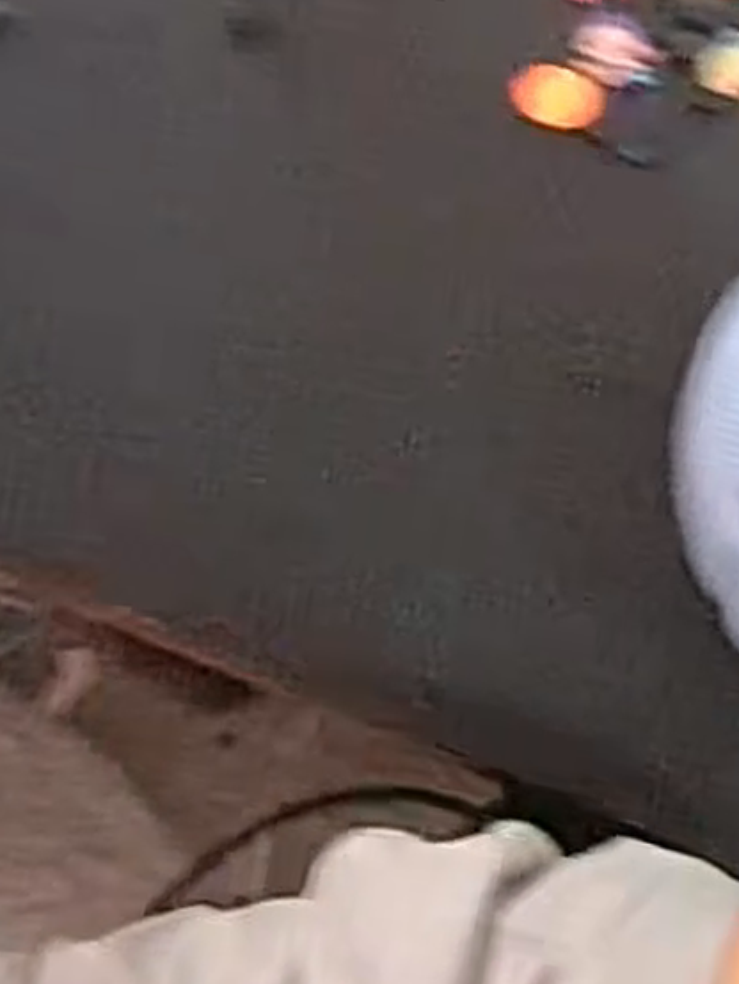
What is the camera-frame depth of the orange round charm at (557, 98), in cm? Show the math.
Edge pixels: (507, 98), (607, 98)
Actual span across the view ≈ 3.3 cm
Apparent span = 607 − 507 = 100 px
Focal length ≈ 1350 px
Depth = focal length × actual span ÷ apparent span = 1350 × 3.3 ÷ 100 = 44.5 cm
